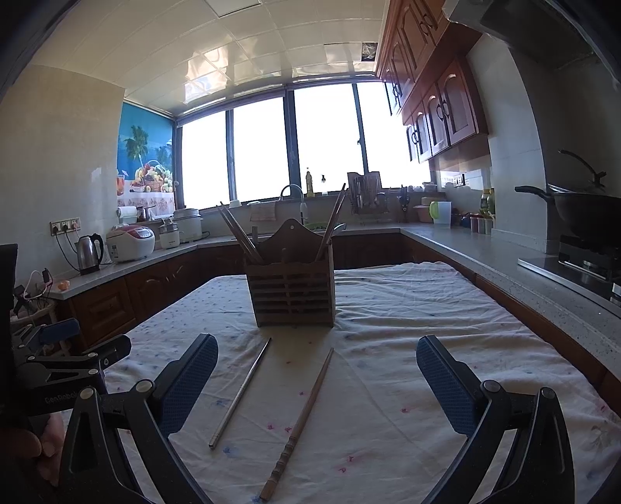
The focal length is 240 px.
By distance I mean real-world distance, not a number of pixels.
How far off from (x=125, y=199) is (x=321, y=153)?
71.66 inches

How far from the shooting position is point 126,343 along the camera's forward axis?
5.59 inches

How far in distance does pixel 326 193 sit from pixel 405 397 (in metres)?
1.967

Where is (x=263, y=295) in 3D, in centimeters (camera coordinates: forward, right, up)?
(40.6, -9.0, -5.1)

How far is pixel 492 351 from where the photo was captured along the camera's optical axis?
24.8cm

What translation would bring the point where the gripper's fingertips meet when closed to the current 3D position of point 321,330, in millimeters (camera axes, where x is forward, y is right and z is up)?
(260, 8, -70)

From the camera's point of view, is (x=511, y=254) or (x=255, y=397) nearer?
(x=255, y=397)

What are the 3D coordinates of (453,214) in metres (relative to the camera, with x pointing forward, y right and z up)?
(1.437, 0.960, 0.359)

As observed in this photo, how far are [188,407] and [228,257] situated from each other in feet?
5.333

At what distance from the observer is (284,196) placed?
2.136 meters

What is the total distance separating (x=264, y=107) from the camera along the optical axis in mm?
2000

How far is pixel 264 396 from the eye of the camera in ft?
0.786

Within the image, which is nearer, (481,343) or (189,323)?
(481,343)

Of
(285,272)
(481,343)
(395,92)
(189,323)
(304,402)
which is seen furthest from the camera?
(395,92)

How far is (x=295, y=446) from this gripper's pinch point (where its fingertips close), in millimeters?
132

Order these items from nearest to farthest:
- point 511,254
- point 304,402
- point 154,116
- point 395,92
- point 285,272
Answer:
point 304,402, point 285,272, point 511,254, point 395,92, point 154,116

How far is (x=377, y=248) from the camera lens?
1.449 metres

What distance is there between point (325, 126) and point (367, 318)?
2.124 metres

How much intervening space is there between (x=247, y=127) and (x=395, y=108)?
1450mm

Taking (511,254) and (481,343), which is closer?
(481,343)

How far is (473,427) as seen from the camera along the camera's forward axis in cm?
5.1

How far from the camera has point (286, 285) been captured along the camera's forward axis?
39.4 centimetres

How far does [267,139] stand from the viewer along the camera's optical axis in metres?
2.082

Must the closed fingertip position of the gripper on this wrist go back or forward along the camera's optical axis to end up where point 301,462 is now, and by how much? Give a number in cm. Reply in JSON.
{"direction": "forward", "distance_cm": 2.2}

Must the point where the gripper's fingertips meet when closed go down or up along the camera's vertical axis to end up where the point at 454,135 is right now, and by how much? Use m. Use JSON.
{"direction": "up", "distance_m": 0.704}

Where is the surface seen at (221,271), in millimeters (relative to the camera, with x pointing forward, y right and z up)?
(1625, -672, -41)

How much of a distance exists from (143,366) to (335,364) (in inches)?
11.68
